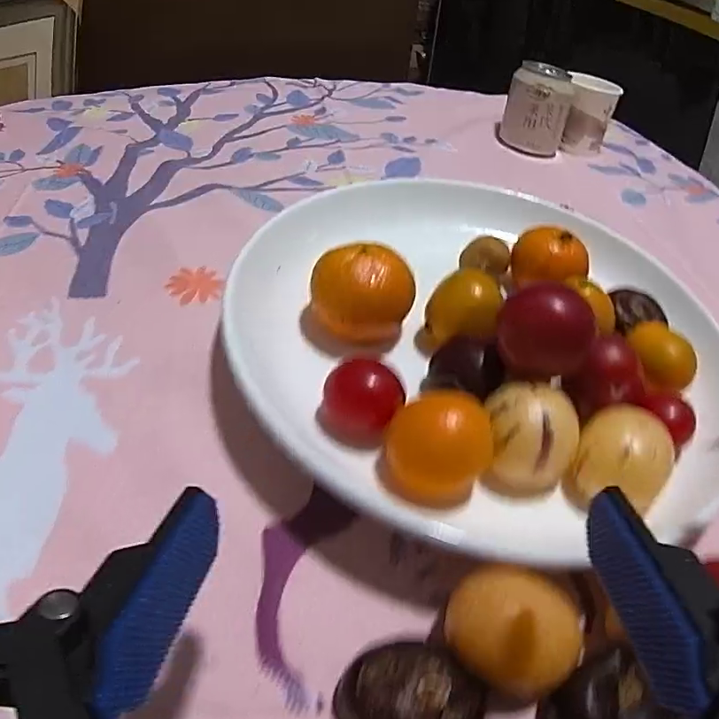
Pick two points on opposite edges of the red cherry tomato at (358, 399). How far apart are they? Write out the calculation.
Real span ≈ 3.1 cm
Endpoints: (334, 434), (384, 365)
Span in the image = sqrt((384 - 334)^2 + (434 - 365)^2) = 85 px
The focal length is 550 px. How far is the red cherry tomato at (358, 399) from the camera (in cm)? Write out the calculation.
Depth = focal length * real span / span in the image = 550 * 3.1 / 85 = 20.1 cm
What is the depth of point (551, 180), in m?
0.482
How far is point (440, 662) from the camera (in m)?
0.137
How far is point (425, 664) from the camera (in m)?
0.136
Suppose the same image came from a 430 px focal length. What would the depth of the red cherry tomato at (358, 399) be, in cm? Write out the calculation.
Depth = focal length * real span / span in the image = 430 * 3.1 / 85 = 15.7 cm
